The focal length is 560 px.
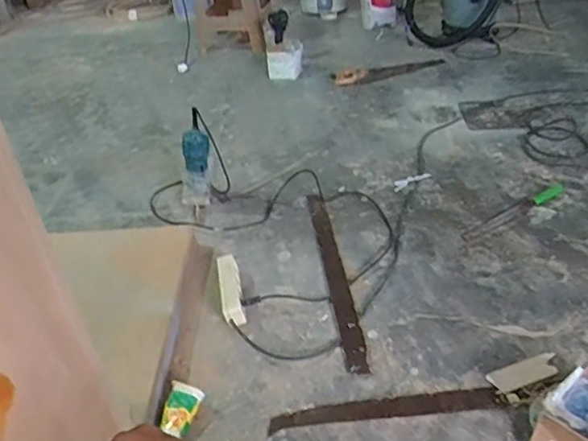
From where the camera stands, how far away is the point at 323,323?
49.86 inches

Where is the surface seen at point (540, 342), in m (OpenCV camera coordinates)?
(0.510, 0.252, 1.162)

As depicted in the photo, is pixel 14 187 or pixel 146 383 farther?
pixel 146 383

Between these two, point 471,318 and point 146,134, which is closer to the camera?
point 471,318

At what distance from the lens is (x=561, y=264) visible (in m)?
1.353

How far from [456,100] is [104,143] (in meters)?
1.461

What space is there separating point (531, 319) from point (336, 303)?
1.389 feet

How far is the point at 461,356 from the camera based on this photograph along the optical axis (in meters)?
1.173

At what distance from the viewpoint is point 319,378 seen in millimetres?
1127

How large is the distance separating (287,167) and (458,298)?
775 mm

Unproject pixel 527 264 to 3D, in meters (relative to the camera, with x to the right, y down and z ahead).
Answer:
(0.566, 0.107, 1.365)

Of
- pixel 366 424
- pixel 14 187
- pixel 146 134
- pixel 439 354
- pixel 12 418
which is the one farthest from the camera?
pixel 146 134

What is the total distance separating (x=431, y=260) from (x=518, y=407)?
0.436m

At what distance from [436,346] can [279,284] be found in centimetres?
40.1

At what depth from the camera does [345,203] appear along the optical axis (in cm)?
161.2

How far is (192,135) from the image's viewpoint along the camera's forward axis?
154.8cm

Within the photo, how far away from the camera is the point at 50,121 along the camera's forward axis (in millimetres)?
2262

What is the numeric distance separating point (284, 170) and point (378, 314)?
2.296ft

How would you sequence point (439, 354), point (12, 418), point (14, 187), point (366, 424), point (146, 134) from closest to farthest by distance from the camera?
point (12, 418), point (14, 187), point (366, 424), point (439, 354), point (146, 134)

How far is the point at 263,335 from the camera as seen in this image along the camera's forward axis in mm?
1239

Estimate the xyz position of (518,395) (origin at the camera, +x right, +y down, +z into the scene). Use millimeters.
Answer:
(426, 332, 1068)

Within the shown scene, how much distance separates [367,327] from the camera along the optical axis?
1241 mm

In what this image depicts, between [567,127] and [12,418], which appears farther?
[567,127]
